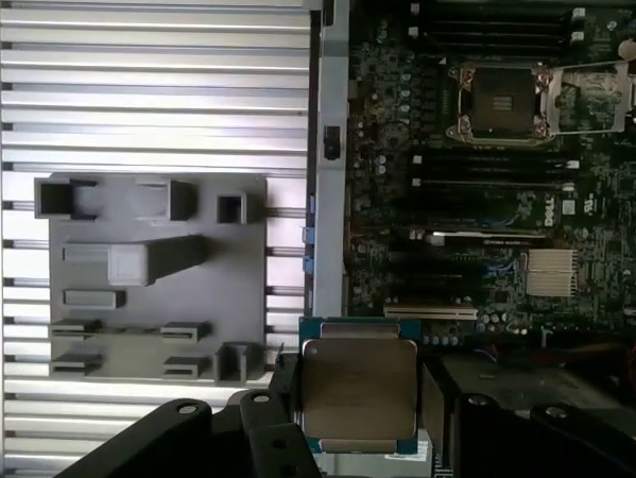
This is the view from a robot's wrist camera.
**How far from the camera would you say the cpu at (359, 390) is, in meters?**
0.156 m

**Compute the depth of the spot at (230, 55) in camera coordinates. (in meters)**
0.415 m

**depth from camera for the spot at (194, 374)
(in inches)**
15.9 in

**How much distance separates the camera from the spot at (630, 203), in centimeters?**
39.1 cm

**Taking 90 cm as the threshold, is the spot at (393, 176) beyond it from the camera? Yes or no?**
no

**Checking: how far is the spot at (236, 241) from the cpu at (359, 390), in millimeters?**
285 mm

